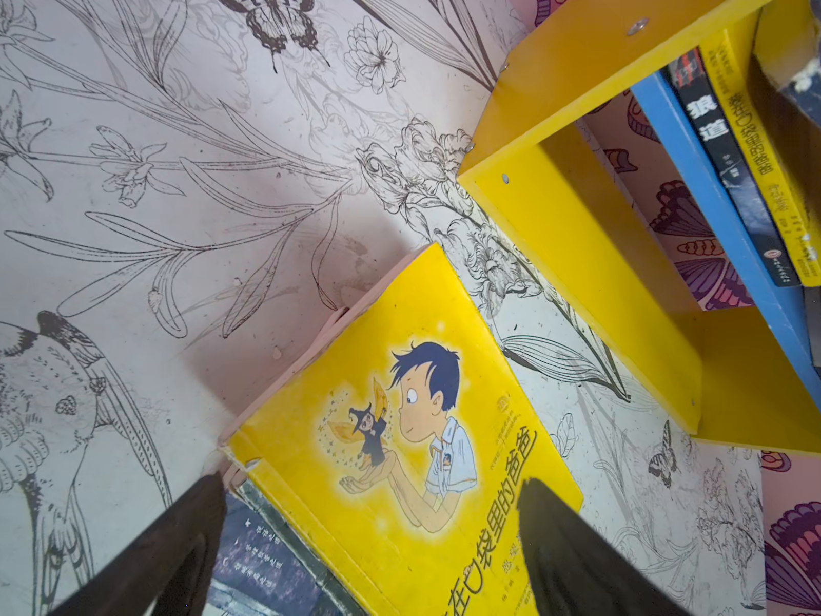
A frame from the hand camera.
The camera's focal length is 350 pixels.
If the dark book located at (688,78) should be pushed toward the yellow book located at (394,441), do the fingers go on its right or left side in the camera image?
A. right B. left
A. right
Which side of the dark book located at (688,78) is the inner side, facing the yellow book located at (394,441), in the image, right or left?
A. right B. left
B. left
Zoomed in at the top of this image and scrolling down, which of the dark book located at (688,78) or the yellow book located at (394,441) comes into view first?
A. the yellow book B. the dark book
B. the dark book
